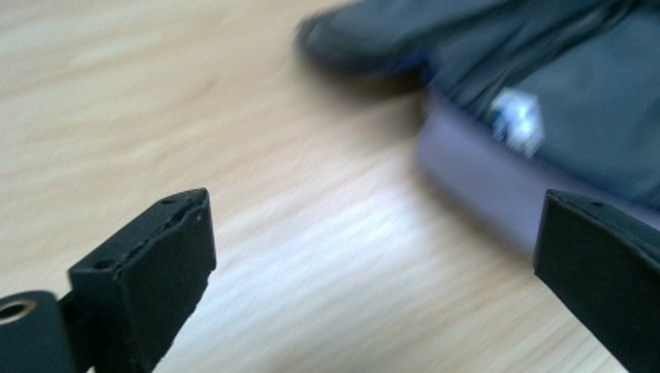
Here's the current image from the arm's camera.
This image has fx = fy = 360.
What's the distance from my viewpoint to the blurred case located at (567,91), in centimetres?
About 19.2 cm from the camera.
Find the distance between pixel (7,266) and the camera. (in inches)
Around 5.9 in.
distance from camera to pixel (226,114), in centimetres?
Looks like 19.7 cm.
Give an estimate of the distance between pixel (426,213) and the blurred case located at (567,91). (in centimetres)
~11.0 cm
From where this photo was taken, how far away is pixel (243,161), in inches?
Approximately 7.0 in.
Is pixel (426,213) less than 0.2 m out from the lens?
yes
